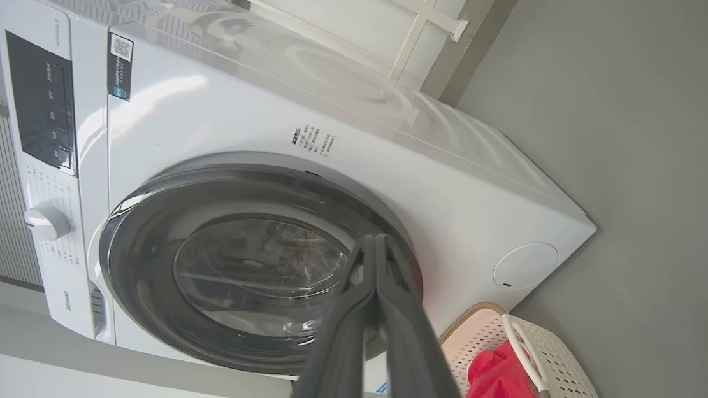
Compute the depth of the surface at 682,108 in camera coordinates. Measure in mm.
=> Roughly 388 mm from the viewpoint.
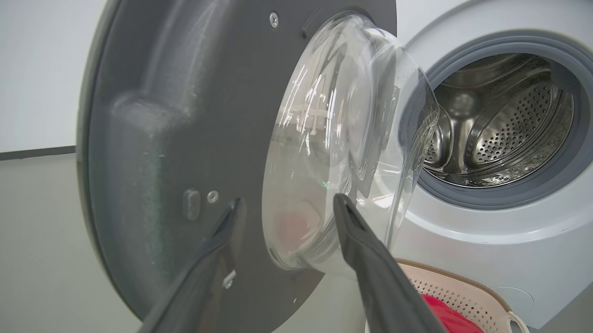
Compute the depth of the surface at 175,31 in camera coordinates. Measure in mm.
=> Roughly 84 mm from the viewpoint.
